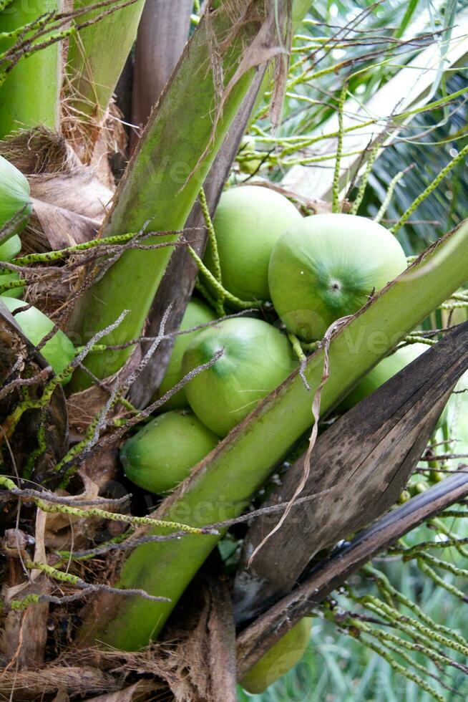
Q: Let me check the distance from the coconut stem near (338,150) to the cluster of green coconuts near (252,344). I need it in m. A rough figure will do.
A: 0.3 metres
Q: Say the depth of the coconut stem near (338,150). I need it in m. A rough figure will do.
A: 1.5 metres
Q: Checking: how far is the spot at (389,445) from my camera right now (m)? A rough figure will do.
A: 1.4 metres
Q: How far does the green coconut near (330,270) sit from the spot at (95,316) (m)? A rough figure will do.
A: 0.3 metres
